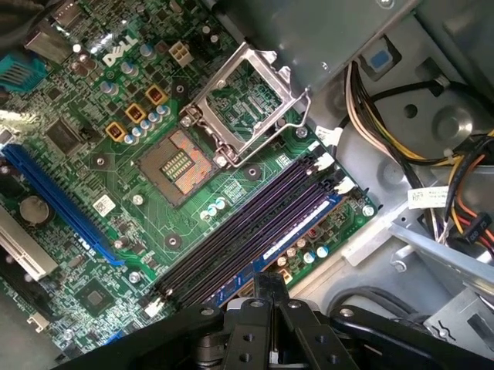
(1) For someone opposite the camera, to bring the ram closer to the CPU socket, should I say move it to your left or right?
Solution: right
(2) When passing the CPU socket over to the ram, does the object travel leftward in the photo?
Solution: no
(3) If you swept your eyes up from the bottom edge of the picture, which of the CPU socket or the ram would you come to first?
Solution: the ram
